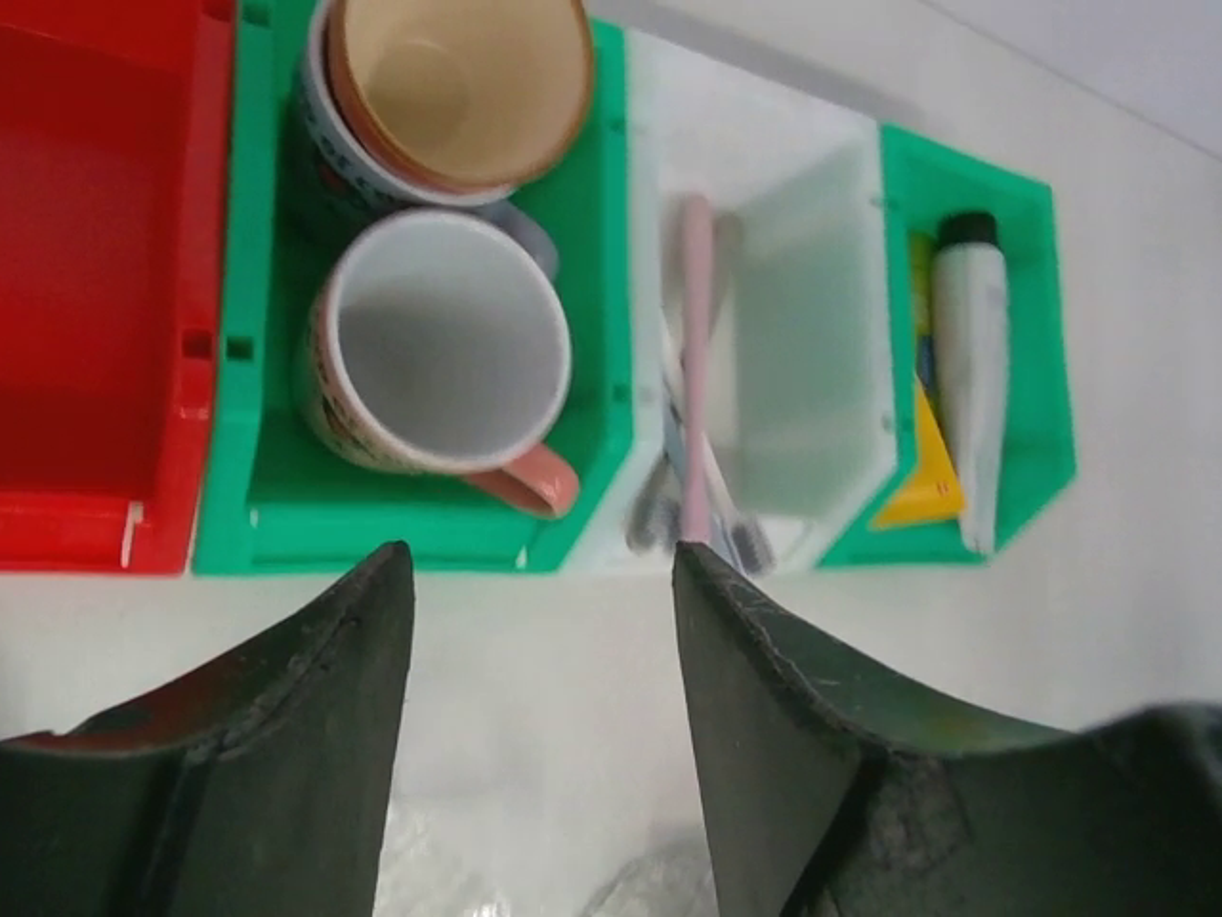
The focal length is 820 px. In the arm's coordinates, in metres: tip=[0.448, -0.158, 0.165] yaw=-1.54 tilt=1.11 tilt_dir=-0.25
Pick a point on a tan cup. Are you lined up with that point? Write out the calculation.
Tan cup: at (461, 75)
Spot straight below the gripper: (332, 573)
Offset right in the image ≈ 0.011 m
Offset up in the image ≈ 0.142 m
Image right, in the arm's axes = (cos(yaw), sin(yaw)) = (cos(-1.54), sin(-1.54)) = (0.031, -1.000)
Image up, in the arm's axes = (-sin(yaw), cos(yaw)) = (1.000, 0.031)
Move = offset right × image right + offset up × image up = 0.011 × (0.031, -1.000) + 0.142 × (1.000, 0.031) = (0.142, -0.007) m
Goal = tip + move = (0.448, -0.158) + (0.142, -0.007) = (0.590, -0.165) m
Distance to move = √(0.142² + (-0.007)²) = 0.142 m
Lined up (within 0.02 m)? 0.142 ≥ 0.02, so no
